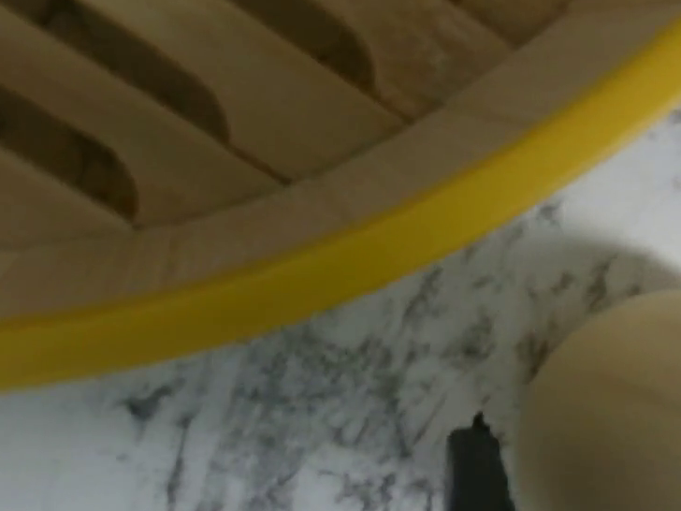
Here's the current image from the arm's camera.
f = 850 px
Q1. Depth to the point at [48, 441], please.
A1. It's 135 mm away.

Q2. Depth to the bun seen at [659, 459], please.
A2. It's 114 mm away.

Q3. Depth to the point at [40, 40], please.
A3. It's 95 mm away.

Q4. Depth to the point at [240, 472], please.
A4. It's 141 mm away.

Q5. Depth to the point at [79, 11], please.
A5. It's 97 mm away.

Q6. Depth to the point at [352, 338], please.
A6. It's 138 mm away.

